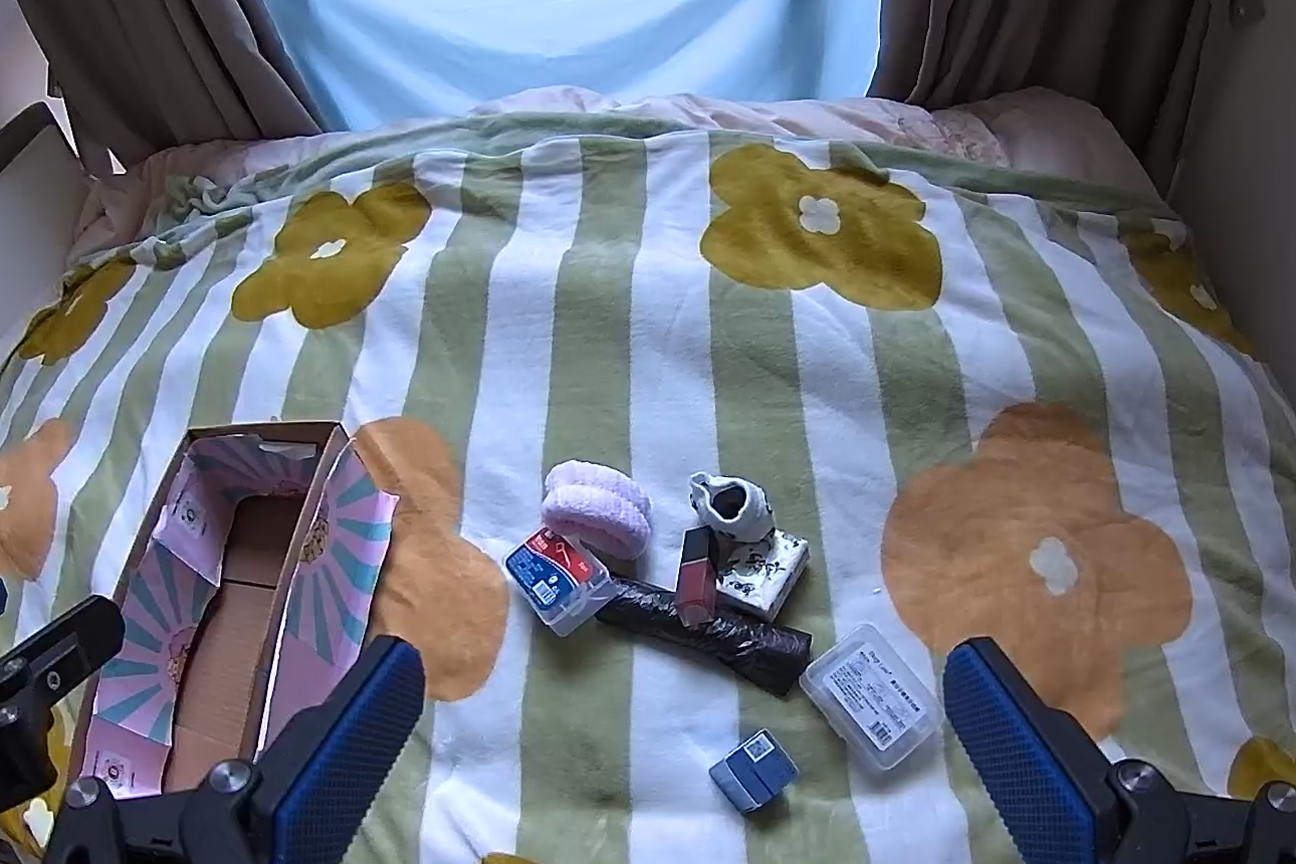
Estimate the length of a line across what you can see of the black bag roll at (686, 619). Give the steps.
Actual size ≈ 13.6 cm
Endpoints: (617, 590), (804, 669)
Size in the image = sqrt((804 - 617)^2 + (669 - 590)^2) = 203 px
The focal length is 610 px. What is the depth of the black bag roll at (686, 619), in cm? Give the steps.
Depth = focal length * actual size / size in the image = 610 * 13.6 / 203 = 40.9 cm
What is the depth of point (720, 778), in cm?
34.4
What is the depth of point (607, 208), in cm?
62.9
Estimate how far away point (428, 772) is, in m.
0.357
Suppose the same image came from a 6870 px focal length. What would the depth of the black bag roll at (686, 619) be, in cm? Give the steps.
Depth = focal length * actual size / size in the image = 6870 * 13.6 / 203 = 460.3 cm
